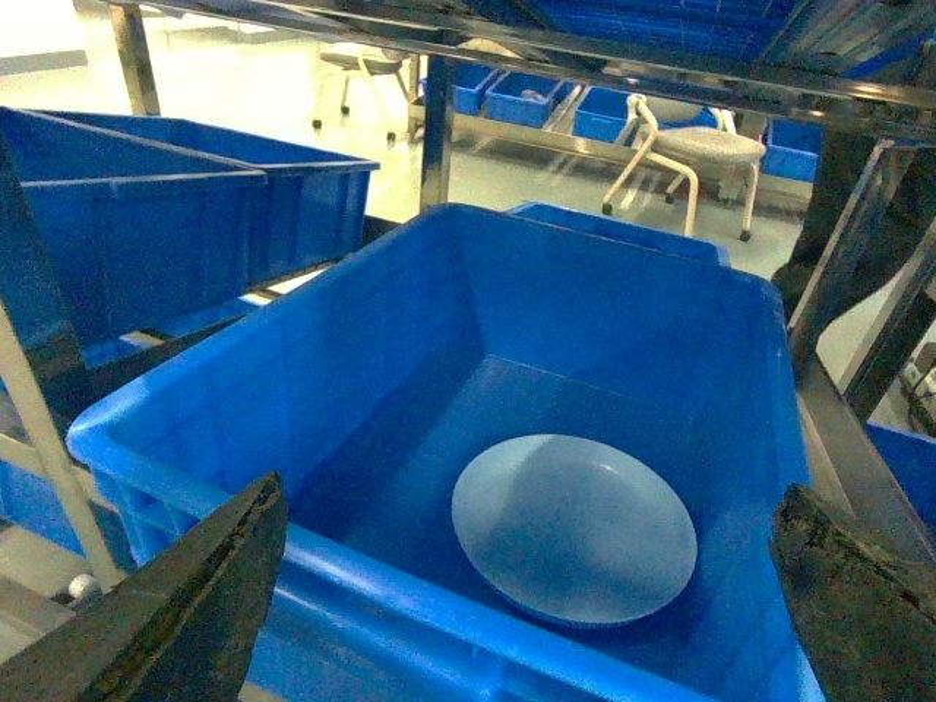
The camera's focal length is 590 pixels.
Q1. To center the gripper on the blue tray @ (380, 505), go left or right?
A1. left

Q2. In this picture, how far from the camera is the blue tray @ (380, 505) (mm)? A rough figure will do.
A2. about 462 mm

